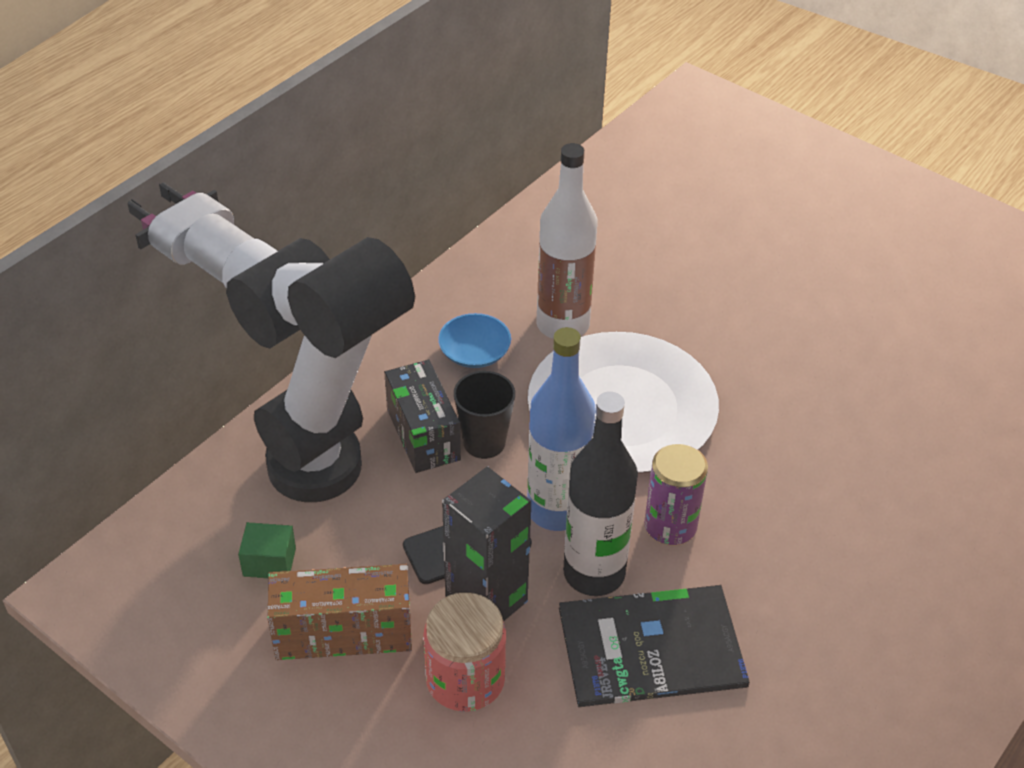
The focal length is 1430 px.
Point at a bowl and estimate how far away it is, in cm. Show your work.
Position in the image: (474, 340)
Opposite edges: (439, 340), (510, 340)
Size in pixels = 510 − 439 = 71 px
Physical size ≈ 9.8 cm
Distance from the camera = focal length × physical size / size in pixels = 1430 × 9.8 / 71 = 197.4 cm
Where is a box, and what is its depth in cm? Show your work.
Position in the image: (488, 541)
Opposite edges: (483, 596), (488, 467)
Size in pixels = √((488 − 483)² + (596 − 467)²) = 129 px
Physical size ≈ 14.7 cm
Distance from the camera = focal length × physical size / size in pixels = 1430 × 14.7 / 129 = 163.0 cm
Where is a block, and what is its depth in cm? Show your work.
Position in the image: (266, 549)
Opposite edges: (239, 549), (294, 553)
Size in pixels = √((294 − 239)² + (553 − 549)²) = 55 px
Physical size ≈ 6.4 cm
Distance from the camera = focal length × physical size / size in pixels = 1430 × 6.4 / 55 = 166.4 cm
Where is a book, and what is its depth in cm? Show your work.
Position in the image: (651, 646)
Opposite edges: (568, 655), (735, 635)
Size in pixels = √((735 − 568)² + (655 − 635)²) = 168 px
Physical size ≈ 19.5 cm
Distance from the camera = focal length × physical size / size in pixels = 1430 × 19.5 / 168 = 166.0 cm
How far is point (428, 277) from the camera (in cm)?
208.3
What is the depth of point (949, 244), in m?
2.15
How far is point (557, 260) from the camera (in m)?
1.89
